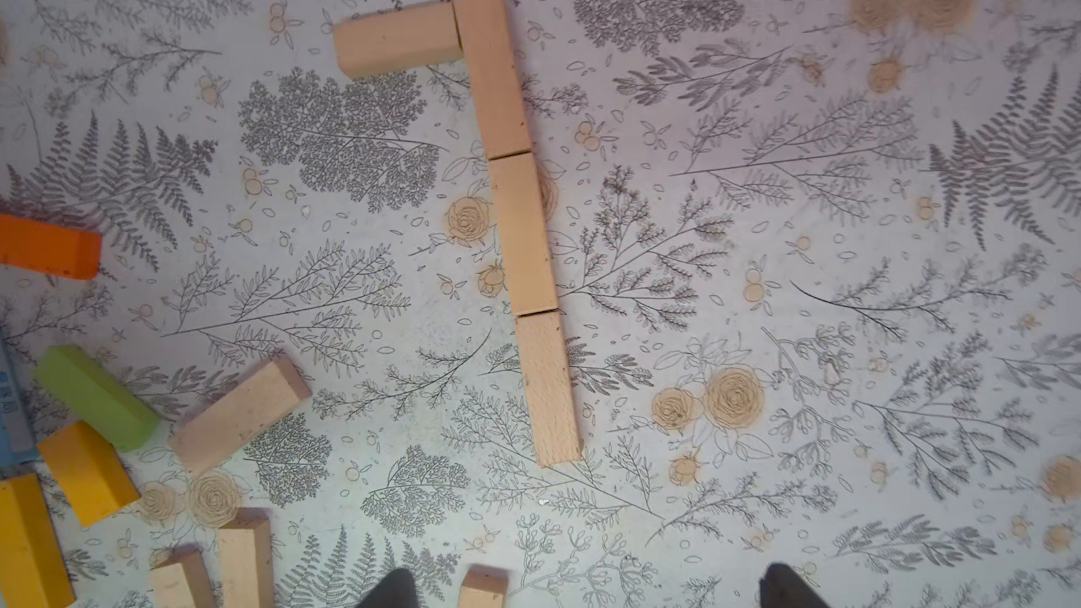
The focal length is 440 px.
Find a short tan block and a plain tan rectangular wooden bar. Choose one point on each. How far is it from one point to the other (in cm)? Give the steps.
Short tan block: at (413, 37), depth ≈ 26.7 cm
Plain tan rectangular wooden bar: at (273, 389), depth ≈ 28.6 cm
Difference in the image plane ≈ 22.3 cm
Depth difference = 28.6 − 26.7 = 1.9 cm
Straight-line distance = √(difference in the image plane² + depth difference²) = √(22.3² + 1.9²) = 22.4 cm
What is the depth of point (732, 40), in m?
0.276
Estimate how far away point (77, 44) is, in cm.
28.4
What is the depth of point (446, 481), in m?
0.304
